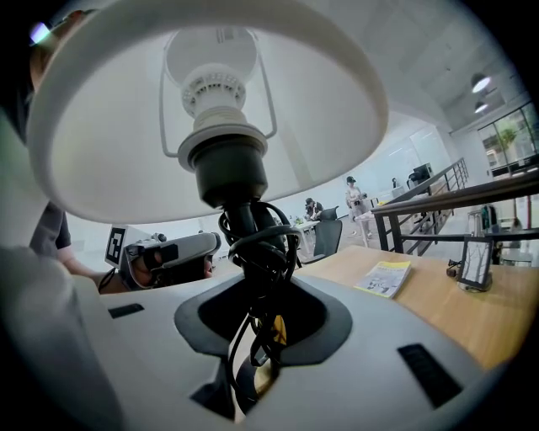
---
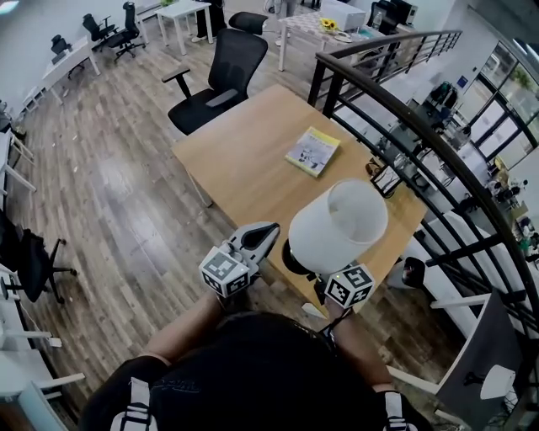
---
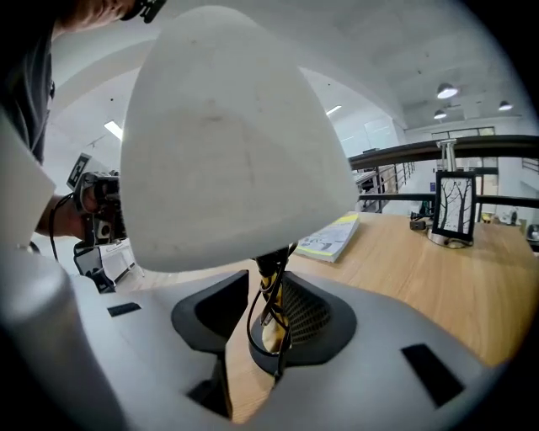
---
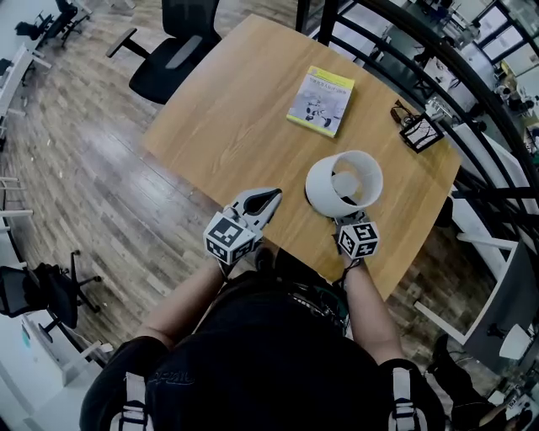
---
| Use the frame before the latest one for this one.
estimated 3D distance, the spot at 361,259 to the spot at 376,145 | 5.03 m |
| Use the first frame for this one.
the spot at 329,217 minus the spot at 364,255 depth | 0.75 m |
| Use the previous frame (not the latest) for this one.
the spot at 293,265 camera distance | 0.34 m |
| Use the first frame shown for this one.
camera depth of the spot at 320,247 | 1.50 m |
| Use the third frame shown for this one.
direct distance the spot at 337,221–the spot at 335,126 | 5.47 m |
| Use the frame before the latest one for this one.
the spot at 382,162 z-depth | 0.49 m |
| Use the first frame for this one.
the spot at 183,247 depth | 0.14 m |
